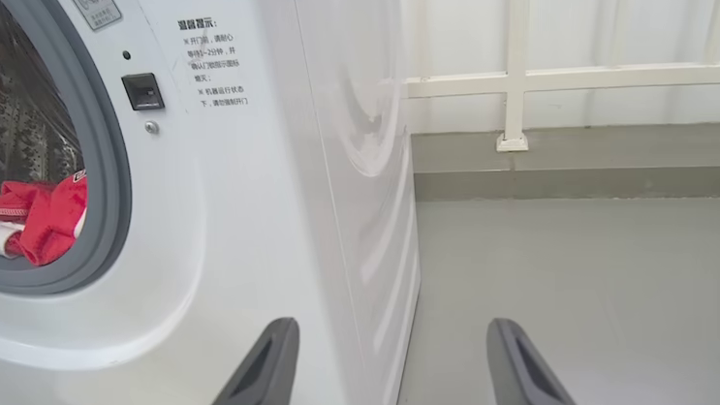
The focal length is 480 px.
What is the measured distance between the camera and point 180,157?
32.3cm

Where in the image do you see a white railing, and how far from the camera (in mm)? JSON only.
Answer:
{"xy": [631, 77], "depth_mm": 1081}

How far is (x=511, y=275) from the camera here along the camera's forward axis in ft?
2.77

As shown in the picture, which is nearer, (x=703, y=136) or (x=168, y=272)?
(x=168, y=272)

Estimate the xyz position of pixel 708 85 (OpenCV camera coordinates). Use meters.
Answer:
(0.815, -0.274, 1.135)

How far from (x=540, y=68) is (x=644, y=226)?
45.1 centimetres

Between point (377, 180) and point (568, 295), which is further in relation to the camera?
point (568, 295)

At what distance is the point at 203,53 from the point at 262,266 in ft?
0.44

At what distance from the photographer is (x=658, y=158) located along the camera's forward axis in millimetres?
1032

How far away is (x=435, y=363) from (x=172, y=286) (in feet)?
1.41

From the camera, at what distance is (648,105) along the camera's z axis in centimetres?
118.9

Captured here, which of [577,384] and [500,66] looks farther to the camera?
[500,66]

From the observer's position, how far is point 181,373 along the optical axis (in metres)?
0.41

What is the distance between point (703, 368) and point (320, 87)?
61.9cm

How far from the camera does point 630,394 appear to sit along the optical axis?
1.854 ft

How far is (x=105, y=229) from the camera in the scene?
367 millimetres

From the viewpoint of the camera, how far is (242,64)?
0.27 meters

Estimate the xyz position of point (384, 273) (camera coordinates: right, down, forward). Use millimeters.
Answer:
(26, 79, 522)
